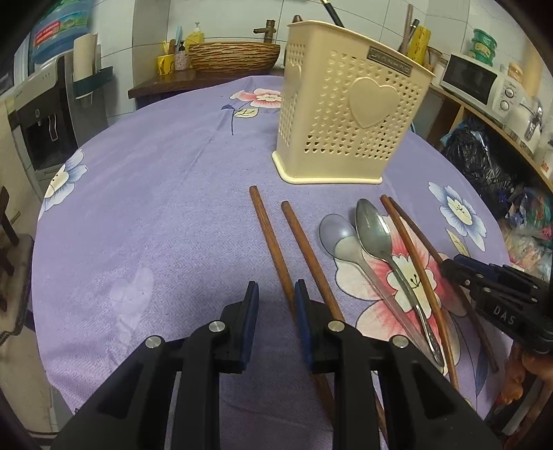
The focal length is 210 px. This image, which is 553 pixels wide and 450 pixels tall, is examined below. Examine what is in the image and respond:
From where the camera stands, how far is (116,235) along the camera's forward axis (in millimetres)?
139

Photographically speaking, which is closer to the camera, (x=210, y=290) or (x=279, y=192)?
(x=210, y=290)

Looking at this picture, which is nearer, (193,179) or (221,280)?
(221,280)

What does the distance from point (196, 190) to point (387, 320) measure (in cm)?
19.3

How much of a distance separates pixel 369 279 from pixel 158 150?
26.9cm

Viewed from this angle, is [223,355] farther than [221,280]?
No

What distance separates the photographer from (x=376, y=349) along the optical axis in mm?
67

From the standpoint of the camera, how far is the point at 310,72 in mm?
124

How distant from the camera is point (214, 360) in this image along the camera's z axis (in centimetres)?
6.4

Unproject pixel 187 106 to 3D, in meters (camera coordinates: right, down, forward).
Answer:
(-0.171, -0.240, 0.326)

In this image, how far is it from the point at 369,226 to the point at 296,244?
6.4 cm

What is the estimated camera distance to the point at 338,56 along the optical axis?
11.1 centimetres

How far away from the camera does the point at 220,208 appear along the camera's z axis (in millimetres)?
173

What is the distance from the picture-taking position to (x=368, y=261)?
16.1 centimetres

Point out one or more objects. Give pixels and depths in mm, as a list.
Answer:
- tabletop (156, 208): 164 mm

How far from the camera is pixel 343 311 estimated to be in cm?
13.2

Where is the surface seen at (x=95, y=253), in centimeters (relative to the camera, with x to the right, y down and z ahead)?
(-14.8, 1.7, 12.4)

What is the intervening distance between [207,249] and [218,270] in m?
0.020
